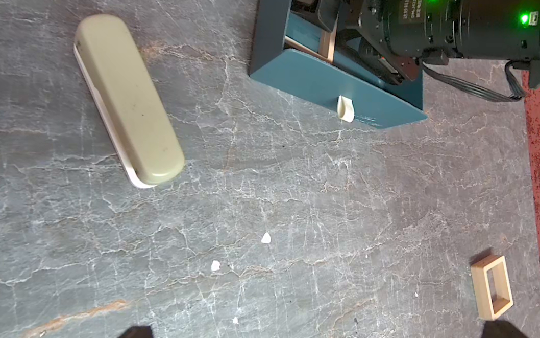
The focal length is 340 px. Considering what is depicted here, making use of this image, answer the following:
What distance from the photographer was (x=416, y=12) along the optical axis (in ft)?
0.733

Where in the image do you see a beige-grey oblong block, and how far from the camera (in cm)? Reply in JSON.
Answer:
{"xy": [129, 99], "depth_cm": 22.4}

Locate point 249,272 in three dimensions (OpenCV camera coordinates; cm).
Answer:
(-1.4, 7.9, 29.7)

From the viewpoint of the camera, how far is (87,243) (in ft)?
0.794

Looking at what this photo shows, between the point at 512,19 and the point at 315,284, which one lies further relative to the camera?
the point at 315,284

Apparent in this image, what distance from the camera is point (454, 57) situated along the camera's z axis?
0.224 metres

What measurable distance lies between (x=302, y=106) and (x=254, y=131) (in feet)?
0.208

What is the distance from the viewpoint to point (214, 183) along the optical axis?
290 millimetres

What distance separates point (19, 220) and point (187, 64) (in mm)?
147

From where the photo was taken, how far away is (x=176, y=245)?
0.886 feet

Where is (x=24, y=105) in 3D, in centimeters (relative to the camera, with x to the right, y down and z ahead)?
(-14.8, -3.8, 23.3)

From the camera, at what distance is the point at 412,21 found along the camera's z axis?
22.7cm

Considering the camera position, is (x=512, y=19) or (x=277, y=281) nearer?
(x=512, y=19)

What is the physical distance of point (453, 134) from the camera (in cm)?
49.2

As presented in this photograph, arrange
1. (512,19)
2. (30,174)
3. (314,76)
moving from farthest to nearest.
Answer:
(314,76), (30,174), (512,19)

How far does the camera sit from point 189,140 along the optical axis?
0.930ft

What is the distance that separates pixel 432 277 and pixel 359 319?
0.135m

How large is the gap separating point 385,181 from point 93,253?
29.6 centimetres
